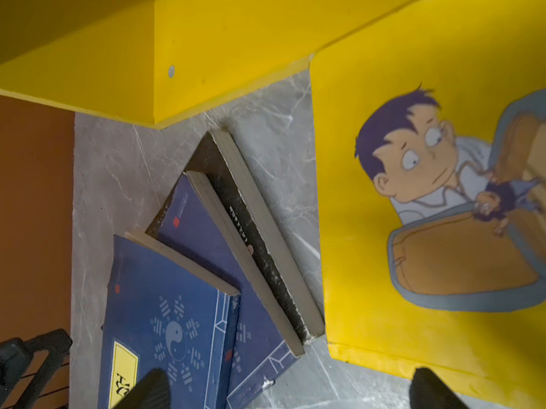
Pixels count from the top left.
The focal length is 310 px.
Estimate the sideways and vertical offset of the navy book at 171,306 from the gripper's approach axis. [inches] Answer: To center the navy book at 171,306 on the tool axis, the gripper moves 3.0 in to the left and 2.4 in down.
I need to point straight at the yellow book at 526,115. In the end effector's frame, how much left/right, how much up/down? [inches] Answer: The in-plane displacement from the gripper axis to the yellow book at 526,115 amounts to 3.2 in to the right and 2.6 in up.
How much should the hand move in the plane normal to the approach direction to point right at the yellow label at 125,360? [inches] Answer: It's 4.9 in to the left and 4.8 in down in the gripper's frame.
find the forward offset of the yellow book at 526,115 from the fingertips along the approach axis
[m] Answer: I'd say 0.043 m.
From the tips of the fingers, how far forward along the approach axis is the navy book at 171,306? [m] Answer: Roughly 0.097 m ahead of the tips.
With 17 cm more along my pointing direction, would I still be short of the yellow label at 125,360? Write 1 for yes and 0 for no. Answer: 0
